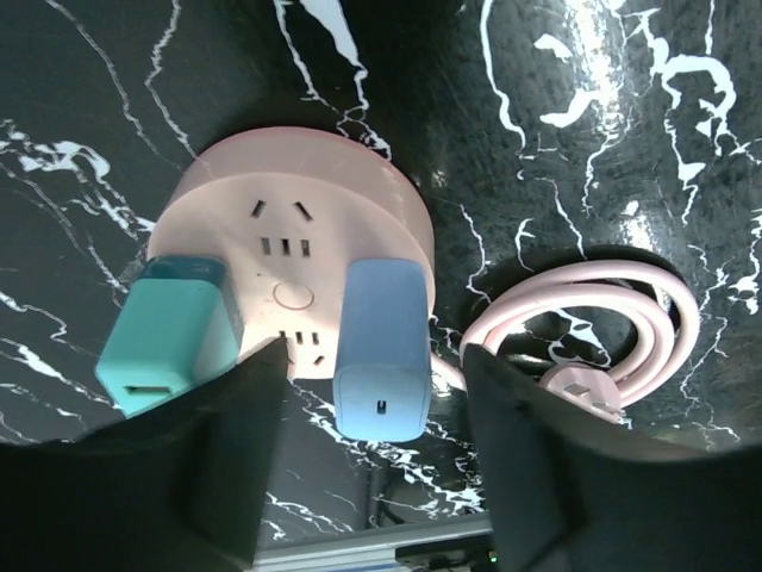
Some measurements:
Splitting the picture with one vertical line so the light blue plug located at [382, 380] and the teal plug located at [175, 336] land on different sides, which side gets the light blue plug located at [382, 380]: left or right?
right
Pushing it away from the image centre, which direction does the teal plug located at [175, 336] go: right or left?
left
If a banner gradually covered the image from the bottom up, which of the round white socket hub or the light blue plug located at [382, 380] would be hidden first?
the light blue plug
